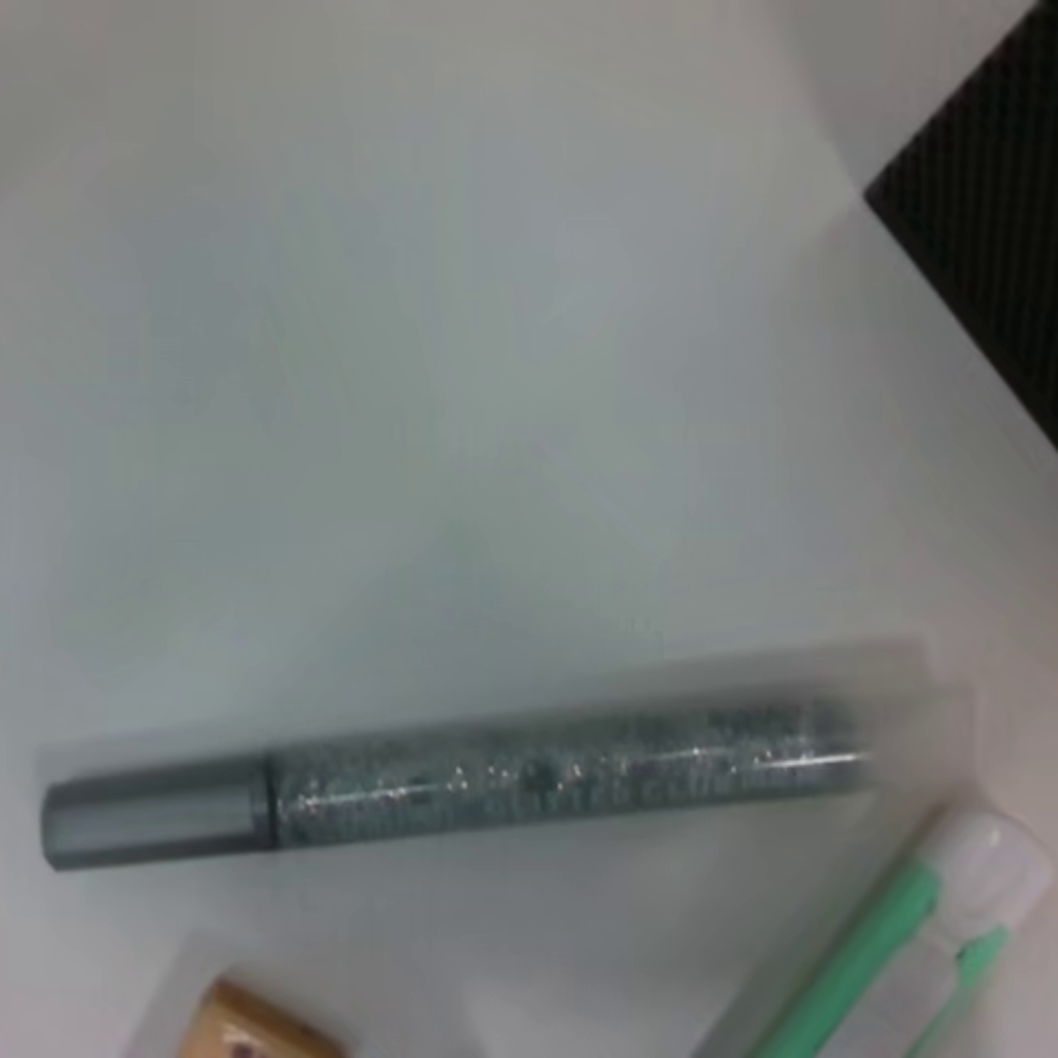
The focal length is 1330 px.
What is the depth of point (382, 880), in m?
0.195
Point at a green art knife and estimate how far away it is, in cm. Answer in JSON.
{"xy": [895, 948], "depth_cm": 18.2}
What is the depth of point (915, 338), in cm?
20.0
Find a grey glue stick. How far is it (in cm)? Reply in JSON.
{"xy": [479, 785], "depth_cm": 18.7}
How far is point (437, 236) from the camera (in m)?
0.204
